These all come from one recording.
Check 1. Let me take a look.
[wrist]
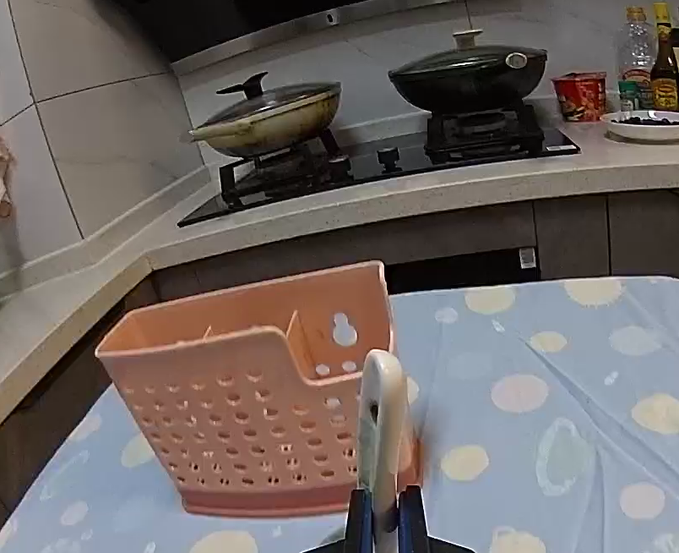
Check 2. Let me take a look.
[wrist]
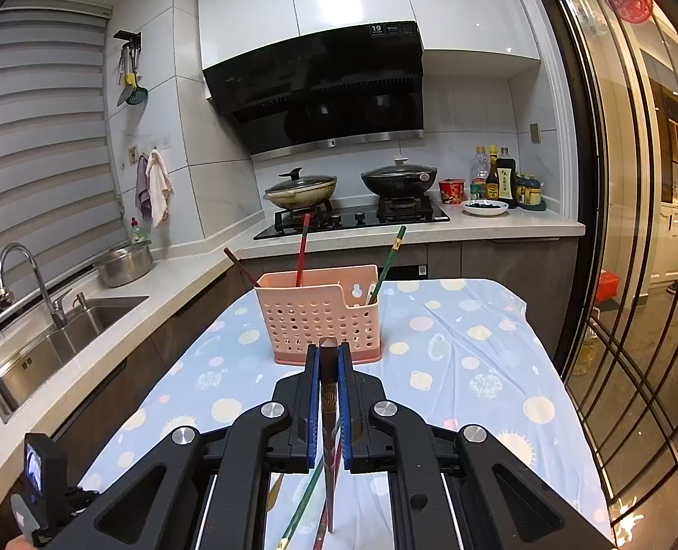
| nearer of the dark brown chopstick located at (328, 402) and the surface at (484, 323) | the dark brown chopstick located at (328, 402) |
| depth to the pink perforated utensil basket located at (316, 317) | 0.431 meters |
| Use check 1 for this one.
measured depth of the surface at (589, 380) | 0.381 meters |
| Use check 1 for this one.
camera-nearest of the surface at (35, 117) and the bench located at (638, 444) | the bench located at (638, 444) |
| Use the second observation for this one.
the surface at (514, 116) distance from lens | 1.148 meters |
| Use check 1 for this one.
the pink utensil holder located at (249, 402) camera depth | 0.300 meters |
